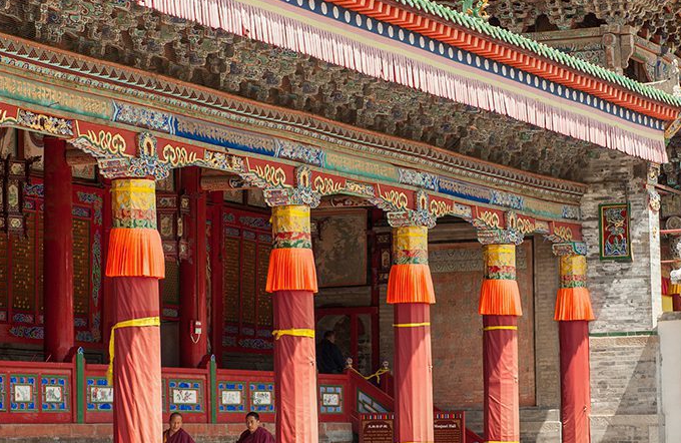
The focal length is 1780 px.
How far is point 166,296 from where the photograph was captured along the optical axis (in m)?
21.3

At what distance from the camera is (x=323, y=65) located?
16.5 m

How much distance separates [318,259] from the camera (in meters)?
24.0

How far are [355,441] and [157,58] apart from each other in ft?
25.8

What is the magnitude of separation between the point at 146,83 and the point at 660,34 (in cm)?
1163

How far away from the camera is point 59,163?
17.9m

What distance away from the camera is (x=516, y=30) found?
23.8m

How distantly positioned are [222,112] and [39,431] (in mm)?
3505

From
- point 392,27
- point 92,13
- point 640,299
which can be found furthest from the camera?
point 640,299

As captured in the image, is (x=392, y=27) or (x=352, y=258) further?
(x=352, y=258)

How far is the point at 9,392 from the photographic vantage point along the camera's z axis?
1636cm

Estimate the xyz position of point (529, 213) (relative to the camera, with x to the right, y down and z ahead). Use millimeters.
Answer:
(2238, -89, 21180)

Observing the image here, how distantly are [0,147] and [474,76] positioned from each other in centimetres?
480

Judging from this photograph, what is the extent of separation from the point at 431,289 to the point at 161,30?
5.34 m

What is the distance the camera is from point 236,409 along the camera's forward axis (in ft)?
64.9

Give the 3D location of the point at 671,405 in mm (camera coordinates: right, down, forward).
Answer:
(4078, 2265, 21990)

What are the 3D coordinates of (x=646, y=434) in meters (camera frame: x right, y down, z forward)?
(3.75, 2.61, 21.86)

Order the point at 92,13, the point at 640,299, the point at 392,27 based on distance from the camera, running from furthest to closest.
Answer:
the point at 640,299
the point at 392,27
the point at 92,13

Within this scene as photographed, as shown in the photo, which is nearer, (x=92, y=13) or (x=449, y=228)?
(x=92, y=13)

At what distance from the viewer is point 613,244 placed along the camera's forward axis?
879 inches

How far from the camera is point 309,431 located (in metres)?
16.7

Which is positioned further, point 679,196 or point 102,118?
point 679,196

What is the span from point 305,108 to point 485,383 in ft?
15.8
